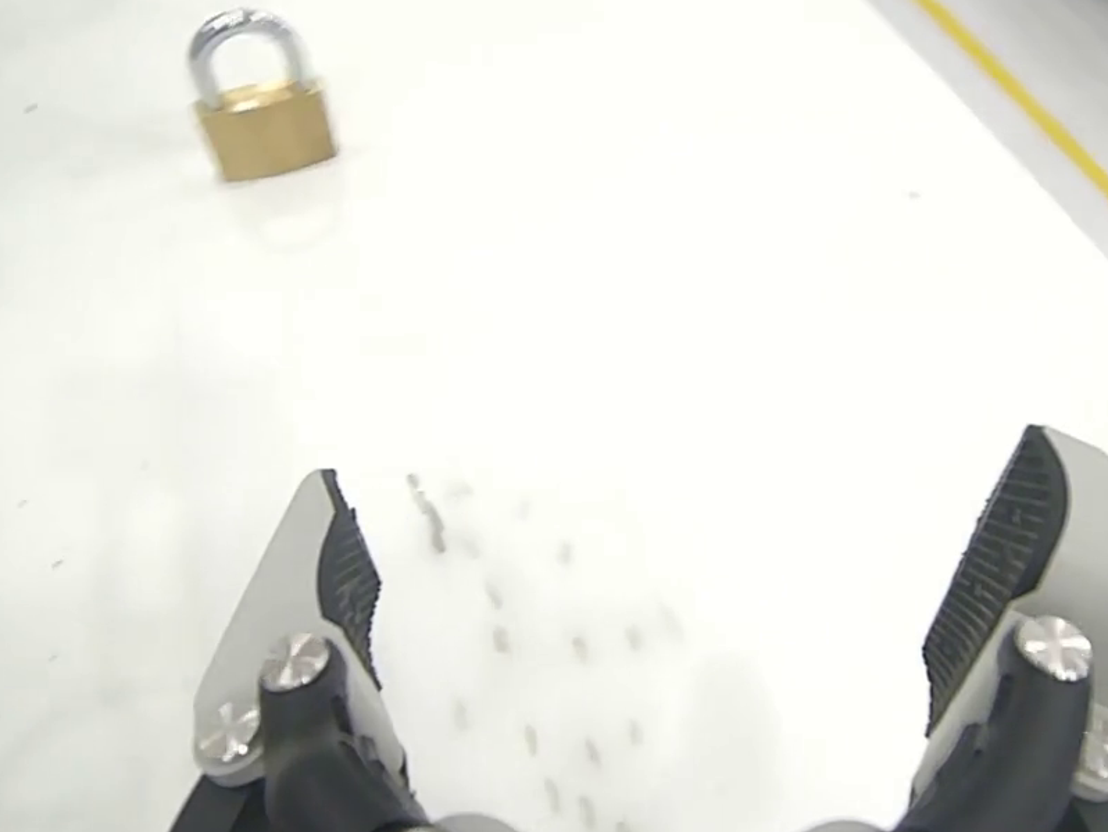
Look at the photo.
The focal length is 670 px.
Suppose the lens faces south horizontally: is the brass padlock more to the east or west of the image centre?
East
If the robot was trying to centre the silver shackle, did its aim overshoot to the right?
Yes
